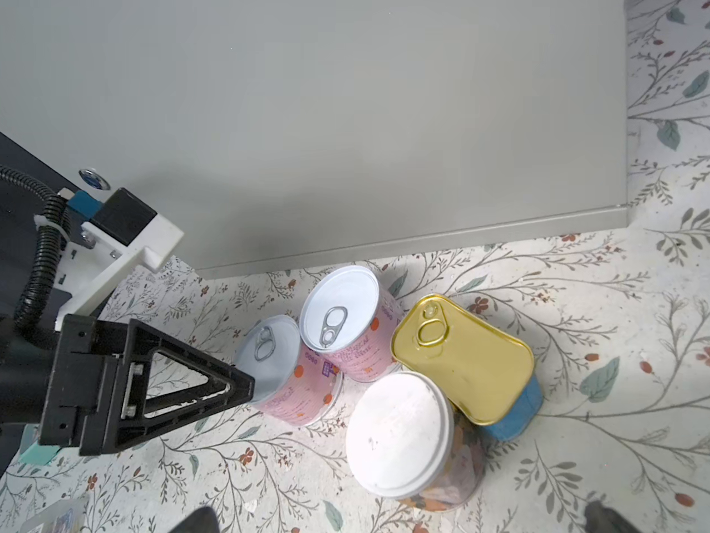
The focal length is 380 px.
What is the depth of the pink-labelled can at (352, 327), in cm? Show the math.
Real size ~ 6.8 cm
Opposite edges: (320, 353), (392, 296)
Apparent size = sqrt((392 - 320)**2 + (353 - 296)**2) = 92 px
Depth = focal length * real size / apparent size = 380 * 6.8 / 92 = 28.1 cm
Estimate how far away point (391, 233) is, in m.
0.359
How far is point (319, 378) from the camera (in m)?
0.314
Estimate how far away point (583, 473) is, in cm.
22.3
